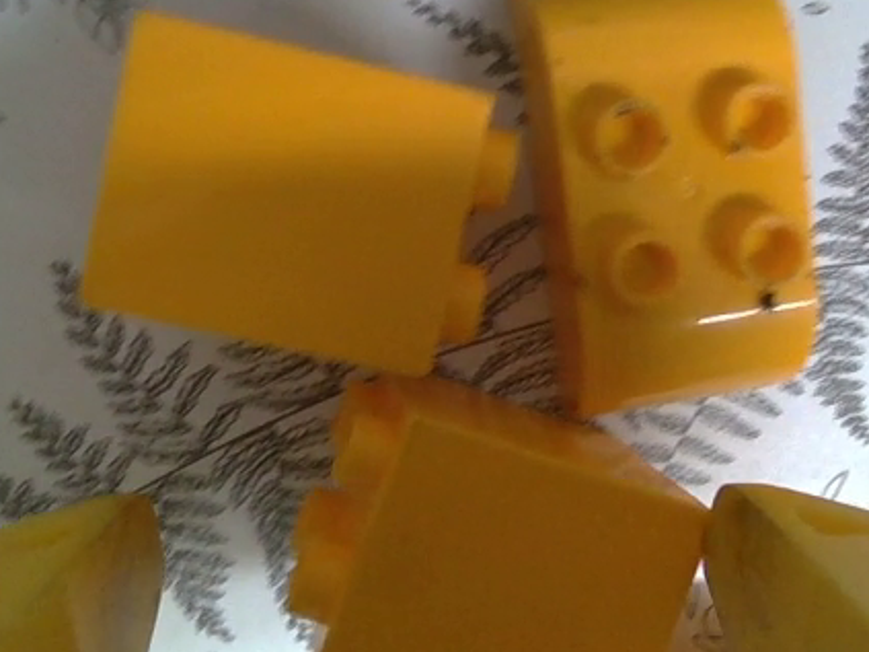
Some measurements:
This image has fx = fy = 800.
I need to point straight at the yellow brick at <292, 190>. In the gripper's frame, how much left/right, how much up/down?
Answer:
Left 0.6in, up 1.5in
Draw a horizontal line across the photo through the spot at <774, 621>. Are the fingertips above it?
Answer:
Yes
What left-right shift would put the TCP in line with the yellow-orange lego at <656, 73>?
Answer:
Right 1.1in
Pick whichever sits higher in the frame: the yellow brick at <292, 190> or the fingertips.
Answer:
The yellow brick at <292, 190>
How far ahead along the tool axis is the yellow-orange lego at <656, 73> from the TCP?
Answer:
1.1in
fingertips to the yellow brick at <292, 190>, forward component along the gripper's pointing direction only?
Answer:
0.4in
